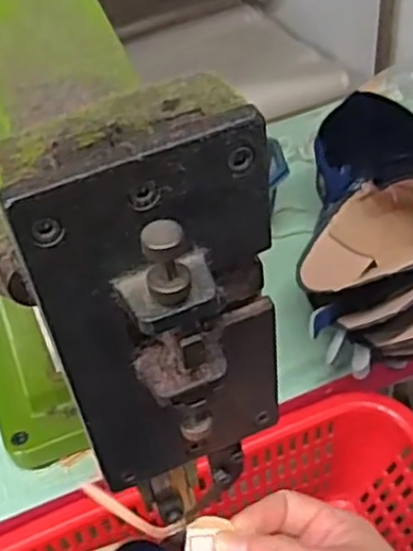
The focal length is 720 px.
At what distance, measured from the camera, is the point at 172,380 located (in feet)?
0.773

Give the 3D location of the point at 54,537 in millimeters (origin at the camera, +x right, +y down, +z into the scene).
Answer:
(-114, 198, 527)

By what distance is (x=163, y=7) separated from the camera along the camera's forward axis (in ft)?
6.599

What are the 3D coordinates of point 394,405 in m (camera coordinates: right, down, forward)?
(0.150, 0.104, 0.572)

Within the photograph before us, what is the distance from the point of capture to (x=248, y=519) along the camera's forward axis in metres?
0.351

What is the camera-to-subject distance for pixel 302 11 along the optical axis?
1825 mm

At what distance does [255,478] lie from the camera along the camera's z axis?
585 millimetres

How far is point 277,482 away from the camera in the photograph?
60.3 centimetres

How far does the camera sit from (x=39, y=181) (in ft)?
0.629

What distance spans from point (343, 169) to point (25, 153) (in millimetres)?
490

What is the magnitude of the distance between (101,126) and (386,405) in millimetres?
430

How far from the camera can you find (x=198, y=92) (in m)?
0.216

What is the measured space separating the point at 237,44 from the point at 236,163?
1717mm

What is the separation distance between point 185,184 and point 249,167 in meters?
0.020

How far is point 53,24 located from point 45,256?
4.91 inches

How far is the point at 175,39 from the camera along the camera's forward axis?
1.874m

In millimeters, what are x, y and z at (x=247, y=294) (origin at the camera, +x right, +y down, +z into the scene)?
(14, 7, 249)

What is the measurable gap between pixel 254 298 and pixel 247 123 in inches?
2.69
